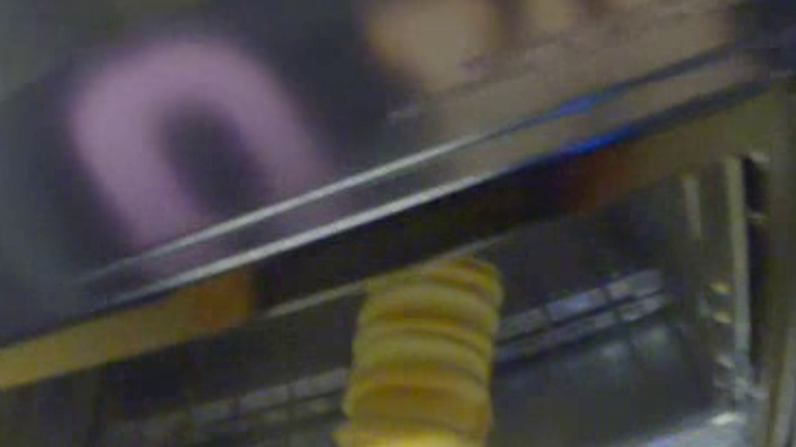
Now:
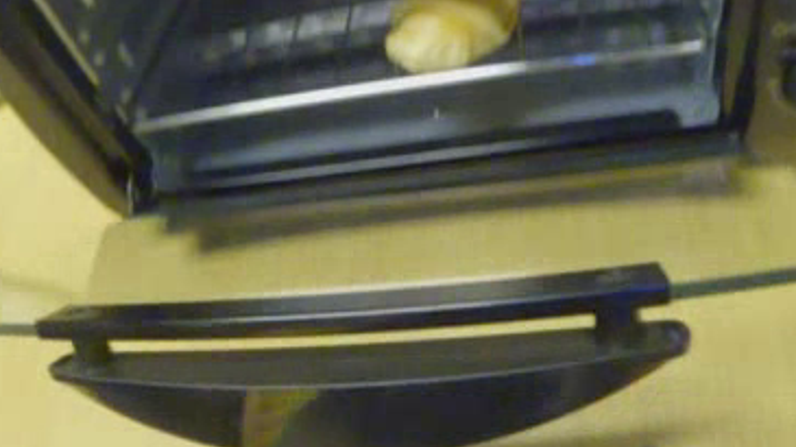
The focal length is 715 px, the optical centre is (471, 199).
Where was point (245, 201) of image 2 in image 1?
out of view
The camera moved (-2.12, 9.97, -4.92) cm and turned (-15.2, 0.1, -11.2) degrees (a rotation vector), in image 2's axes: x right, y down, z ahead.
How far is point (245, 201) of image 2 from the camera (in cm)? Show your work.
Match in image 1: out of view, so can't triangulate
Depth ≈ 30.7 cm
